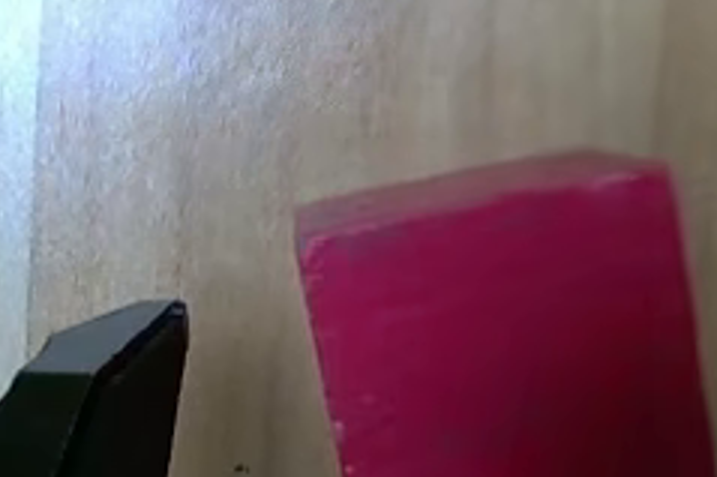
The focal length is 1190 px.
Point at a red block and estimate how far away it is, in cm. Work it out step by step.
Position in the image: (514, 364)
Edge pixels: (324, 402), (698, 328)
Apparent size = sqrt((698 - 324)^2 + (402 - 328)^2) = 381 px
Physical size ≈ 4.0 cm
Distance from the camera = focal length * physical size / apparent size = 1190 * 4.0 / 381 = 12.5 cm
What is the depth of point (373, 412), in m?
0.122
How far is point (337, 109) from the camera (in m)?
0.156
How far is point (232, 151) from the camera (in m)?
0.155
